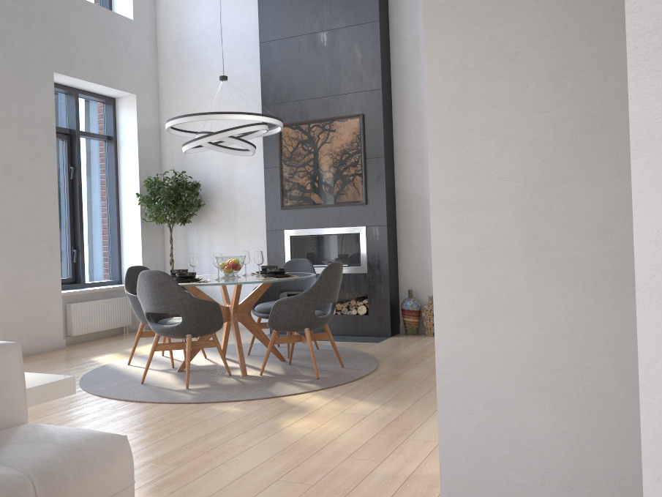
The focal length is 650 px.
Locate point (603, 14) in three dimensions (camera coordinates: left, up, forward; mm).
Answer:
(-814, 701, 1937)

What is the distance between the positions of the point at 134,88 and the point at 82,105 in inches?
26.5

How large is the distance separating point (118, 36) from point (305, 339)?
497cm

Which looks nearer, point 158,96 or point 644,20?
point 644,20

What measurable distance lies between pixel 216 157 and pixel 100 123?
1.54m

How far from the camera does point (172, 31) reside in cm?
847

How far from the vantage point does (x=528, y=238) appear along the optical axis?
204 cm

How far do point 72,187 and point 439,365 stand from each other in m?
6.67

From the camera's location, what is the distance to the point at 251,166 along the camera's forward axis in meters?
8.02

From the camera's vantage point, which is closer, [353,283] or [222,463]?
[222,463]

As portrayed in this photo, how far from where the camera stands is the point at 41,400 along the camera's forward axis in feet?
8.97

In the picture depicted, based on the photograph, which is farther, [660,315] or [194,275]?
[194,275]

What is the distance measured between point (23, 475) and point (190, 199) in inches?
254

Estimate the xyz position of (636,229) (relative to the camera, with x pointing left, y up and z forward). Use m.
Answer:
(-0.36, 0.02, 0.77)

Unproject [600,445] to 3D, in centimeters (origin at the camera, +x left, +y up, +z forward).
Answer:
(-82, -59, 197)

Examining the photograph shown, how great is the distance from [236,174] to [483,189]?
20.7ft

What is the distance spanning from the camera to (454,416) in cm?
216

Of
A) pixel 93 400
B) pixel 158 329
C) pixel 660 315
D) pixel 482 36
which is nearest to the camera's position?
pixel 660 315

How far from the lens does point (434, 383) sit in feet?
15.5

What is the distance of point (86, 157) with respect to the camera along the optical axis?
8.03 meters

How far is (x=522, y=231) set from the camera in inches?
80.8

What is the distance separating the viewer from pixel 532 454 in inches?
81.0

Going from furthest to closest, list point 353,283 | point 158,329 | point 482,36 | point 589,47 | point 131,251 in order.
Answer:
point 131,251
point 353,283
point 158,329
point 482,36
point 589,47
